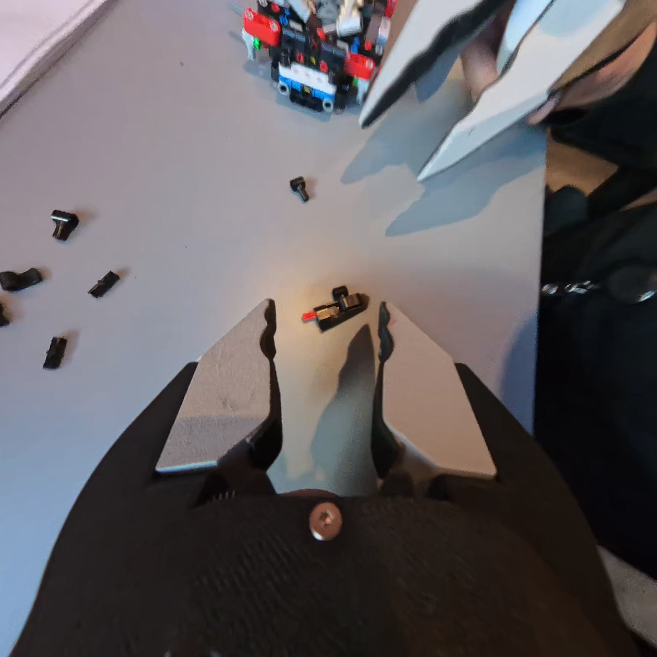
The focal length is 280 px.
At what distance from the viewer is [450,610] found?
4.0 cm

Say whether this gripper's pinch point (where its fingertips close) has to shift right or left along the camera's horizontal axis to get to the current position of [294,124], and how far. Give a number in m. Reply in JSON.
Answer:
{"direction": "left", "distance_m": 0.024}

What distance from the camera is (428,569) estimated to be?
44 millimetres

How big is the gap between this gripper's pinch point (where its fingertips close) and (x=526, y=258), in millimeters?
169

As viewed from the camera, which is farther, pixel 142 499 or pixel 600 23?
pixel 600 23

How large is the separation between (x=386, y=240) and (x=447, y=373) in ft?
0.425

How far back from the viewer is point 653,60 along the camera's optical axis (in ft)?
0.642

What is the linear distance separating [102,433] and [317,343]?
0.119m

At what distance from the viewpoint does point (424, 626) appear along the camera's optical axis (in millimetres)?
39

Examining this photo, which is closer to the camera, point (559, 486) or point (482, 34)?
point (559, 486)

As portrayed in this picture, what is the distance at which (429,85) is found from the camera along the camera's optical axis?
178 mm

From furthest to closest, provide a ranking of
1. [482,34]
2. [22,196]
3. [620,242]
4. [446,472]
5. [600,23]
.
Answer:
1. [620,242]
2. [482,34]
3. [22,196]
4. [600,23]
5. [446,472]

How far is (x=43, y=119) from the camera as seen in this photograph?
0.535 ft

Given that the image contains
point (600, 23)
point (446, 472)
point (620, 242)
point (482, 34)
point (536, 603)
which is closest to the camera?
point (536, 603)

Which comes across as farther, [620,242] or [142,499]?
[620,242]

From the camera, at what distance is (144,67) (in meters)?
0.182

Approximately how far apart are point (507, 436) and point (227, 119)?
0.771 feet

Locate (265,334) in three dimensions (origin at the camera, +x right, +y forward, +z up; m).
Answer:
(-0.024, 0.106, -0.002)

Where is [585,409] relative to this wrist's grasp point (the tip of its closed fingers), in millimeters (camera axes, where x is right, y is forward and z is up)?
(182, 42, -72)

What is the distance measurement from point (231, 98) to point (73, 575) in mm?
249

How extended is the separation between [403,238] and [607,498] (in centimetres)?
22.4

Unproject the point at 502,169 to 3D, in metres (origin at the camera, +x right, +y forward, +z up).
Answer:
(0.143, 0.226, 0.131)

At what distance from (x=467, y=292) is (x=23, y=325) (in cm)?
26.2

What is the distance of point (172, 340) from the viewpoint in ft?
0.504

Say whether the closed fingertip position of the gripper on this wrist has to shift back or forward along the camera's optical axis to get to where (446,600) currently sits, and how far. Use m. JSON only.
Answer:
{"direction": "back", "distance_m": 0.111}

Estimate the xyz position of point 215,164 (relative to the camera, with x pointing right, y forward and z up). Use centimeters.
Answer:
(-7.3, 17.9, 10.6)

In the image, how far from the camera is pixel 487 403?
7.7 cm
